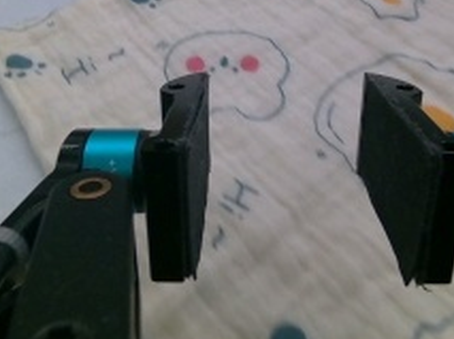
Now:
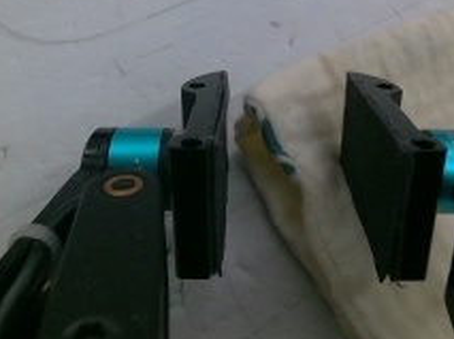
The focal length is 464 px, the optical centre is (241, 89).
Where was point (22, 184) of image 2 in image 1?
out of view
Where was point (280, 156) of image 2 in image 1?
hidden
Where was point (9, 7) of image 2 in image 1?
out of view
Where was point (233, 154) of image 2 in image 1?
hidden
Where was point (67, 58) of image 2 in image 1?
out of view
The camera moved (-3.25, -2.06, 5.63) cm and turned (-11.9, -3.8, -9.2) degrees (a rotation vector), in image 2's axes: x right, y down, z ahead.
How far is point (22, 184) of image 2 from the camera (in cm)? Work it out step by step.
In image 1: out of view, so can't triangulate
Depth ≈ 10.4 cm
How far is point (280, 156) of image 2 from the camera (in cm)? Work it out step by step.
In image 1: hidden, so can't triangulate
Depth ≈ 9.2 cm
